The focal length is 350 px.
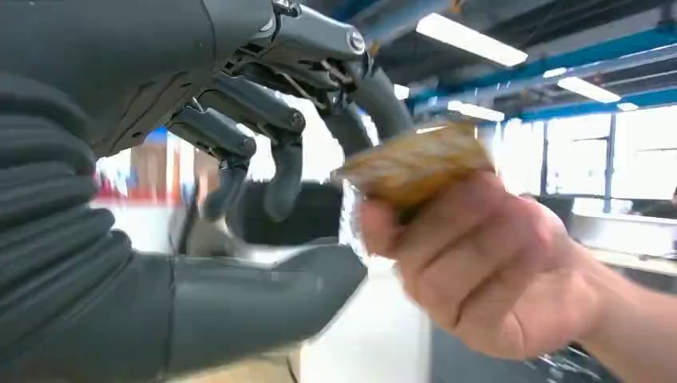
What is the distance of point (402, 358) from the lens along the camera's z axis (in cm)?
48.3

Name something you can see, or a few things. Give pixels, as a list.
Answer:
- card (416, 163)

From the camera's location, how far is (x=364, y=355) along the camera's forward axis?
0.456m
